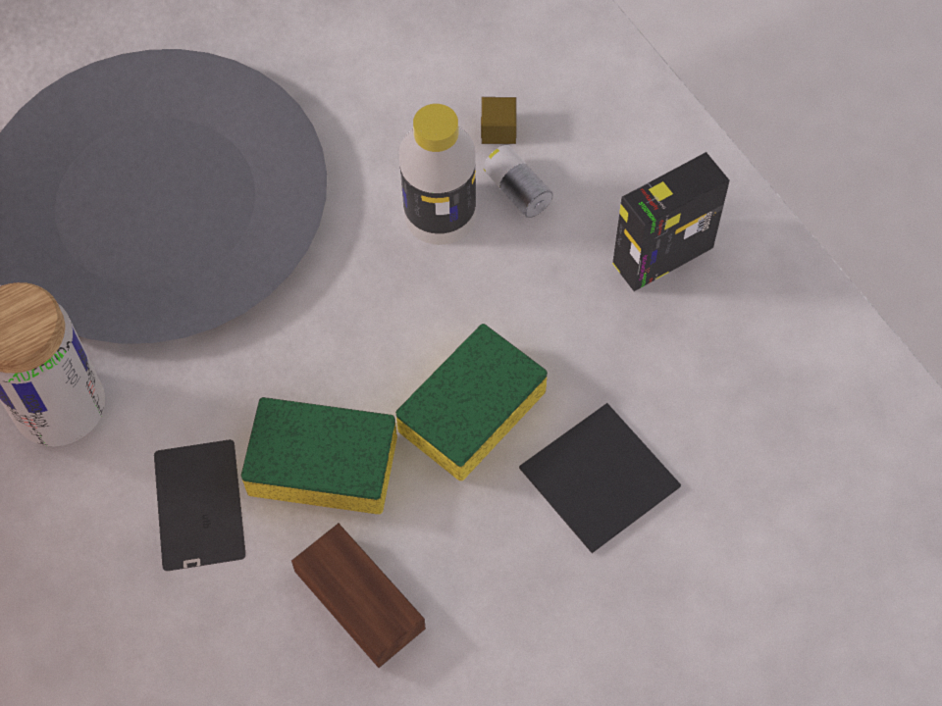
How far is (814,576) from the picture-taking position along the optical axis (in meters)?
1.007

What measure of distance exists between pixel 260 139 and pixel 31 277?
19.3 cm

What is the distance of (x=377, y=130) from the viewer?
3.843 ft

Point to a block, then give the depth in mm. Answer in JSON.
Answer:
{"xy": [498, 120], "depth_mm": 1143}

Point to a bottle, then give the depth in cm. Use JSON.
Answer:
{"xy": [438, 176], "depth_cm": 105.3}

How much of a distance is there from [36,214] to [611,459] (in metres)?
0.448

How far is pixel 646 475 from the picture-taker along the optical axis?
1.036 meters

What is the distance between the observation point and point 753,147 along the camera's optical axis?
2012mm

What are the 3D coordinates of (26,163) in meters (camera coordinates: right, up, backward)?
(-0.324, 0.138, -1.146)

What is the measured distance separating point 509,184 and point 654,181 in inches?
4.86

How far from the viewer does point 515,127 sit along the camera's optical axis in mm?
1145

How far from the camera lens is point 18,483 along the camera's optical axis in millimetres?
1042

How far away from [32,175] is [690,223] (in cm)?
47.5

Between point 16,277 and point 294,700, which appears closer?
point 294,700

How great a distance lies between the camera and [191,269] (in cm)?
111.3

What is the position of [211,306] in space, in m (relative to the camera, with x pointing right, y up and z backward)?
(-0.179, 0.032, -1.087)

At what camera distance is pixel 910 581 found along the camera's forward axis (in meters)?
1.005

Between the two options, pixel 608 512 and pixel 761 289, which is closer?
pixel 608 512

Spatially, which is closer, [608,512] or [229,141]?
[608,512]
